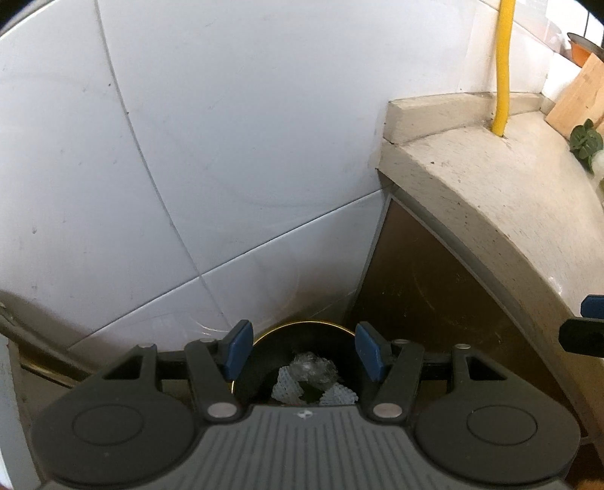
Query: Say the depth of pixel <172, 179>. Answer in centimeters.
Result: 16.3
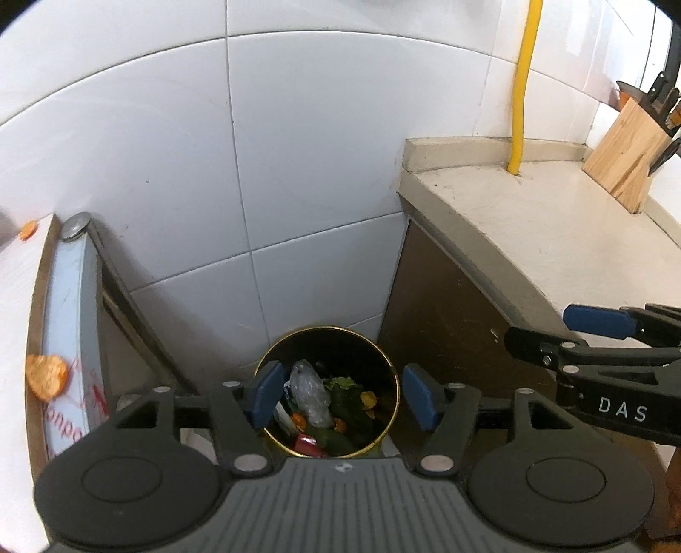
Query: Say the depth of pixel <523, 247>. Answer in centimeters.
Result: 29.0
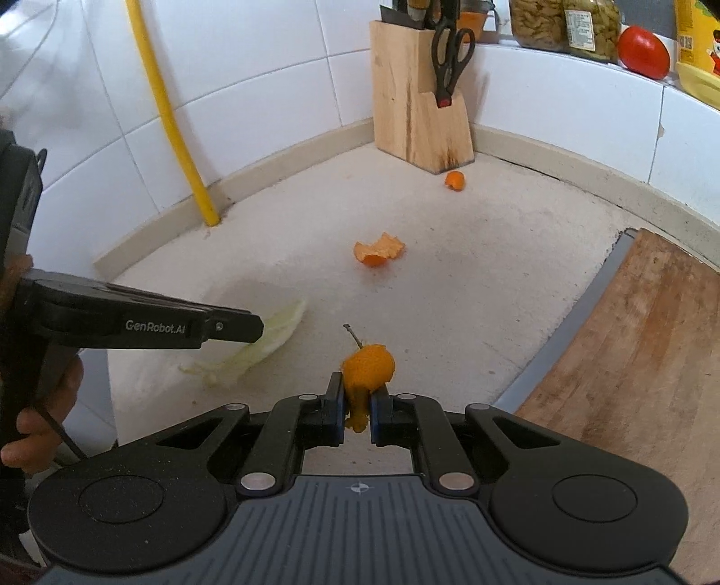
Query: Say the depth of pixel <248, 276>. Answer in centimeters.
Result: 32.6
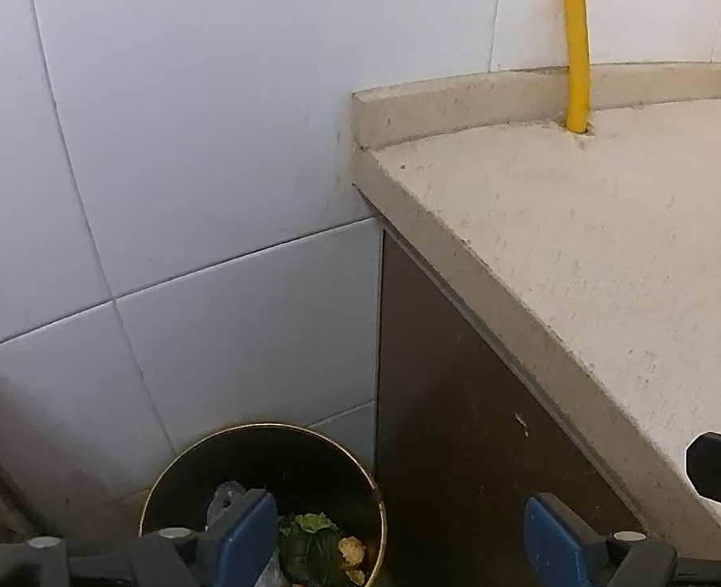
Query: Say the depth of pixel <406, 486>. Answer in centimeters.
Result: 66.8
